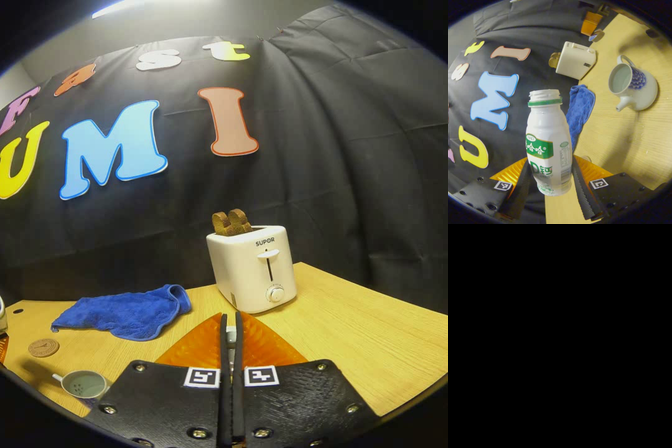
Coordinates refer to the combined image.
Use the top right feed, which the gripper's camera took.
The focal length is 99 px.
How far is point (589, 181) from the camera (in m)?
0.071
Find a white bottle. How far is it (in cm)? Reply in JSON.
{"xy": [548, 143], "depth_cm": 9.6}
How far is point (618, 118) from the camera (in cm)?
20.3
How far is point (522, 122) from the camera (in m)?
0.551
